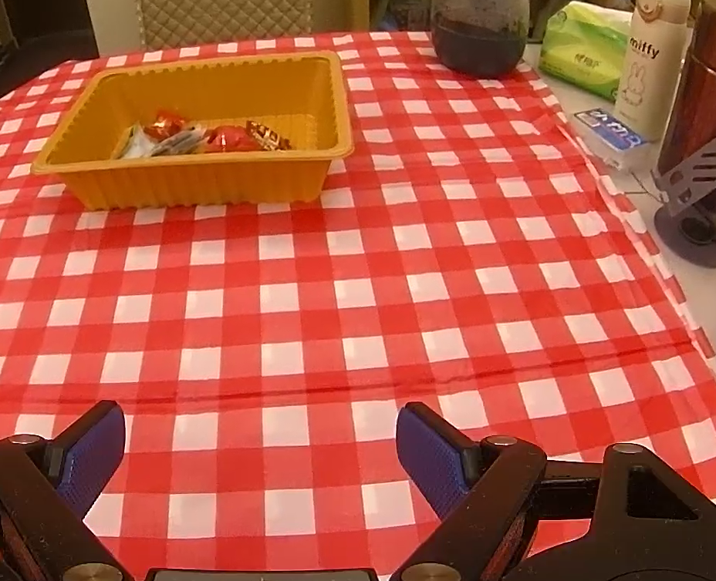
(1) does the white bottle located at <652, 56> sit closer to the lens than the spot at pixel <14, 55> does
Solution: yes
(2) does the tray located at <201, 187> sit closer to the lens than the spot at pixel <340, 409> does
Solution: no
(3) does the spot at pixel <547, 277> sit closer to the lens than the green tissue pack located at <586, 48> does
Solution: yes
